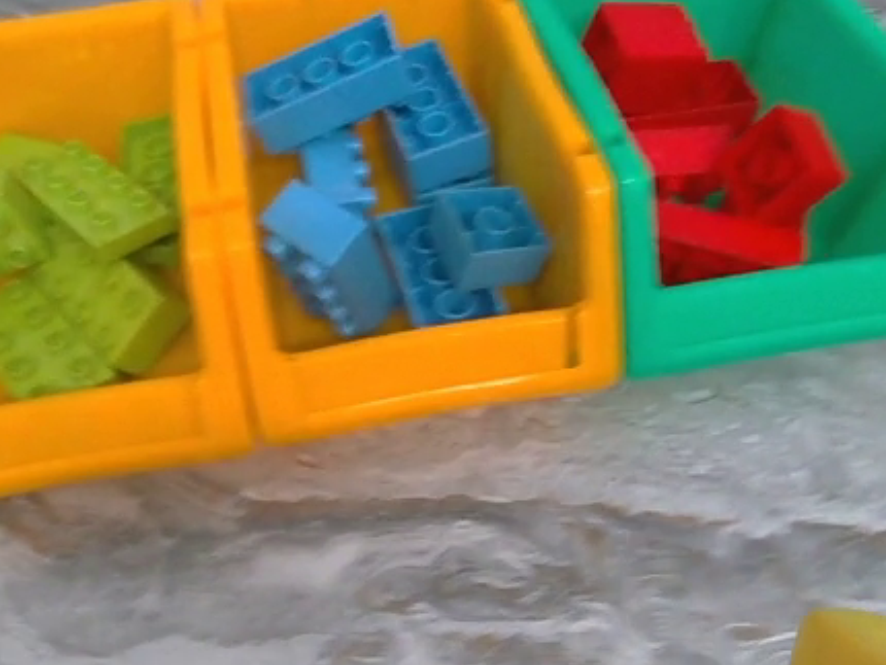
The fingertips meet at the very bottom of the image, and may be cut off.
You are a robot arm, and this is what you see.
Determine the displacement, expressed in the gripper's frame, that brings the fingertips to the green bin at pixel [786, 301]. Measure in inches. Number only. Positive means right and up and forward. +5.2, -1.1, +7.1
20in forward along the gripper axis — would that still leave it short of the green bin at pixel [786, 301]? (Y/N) N
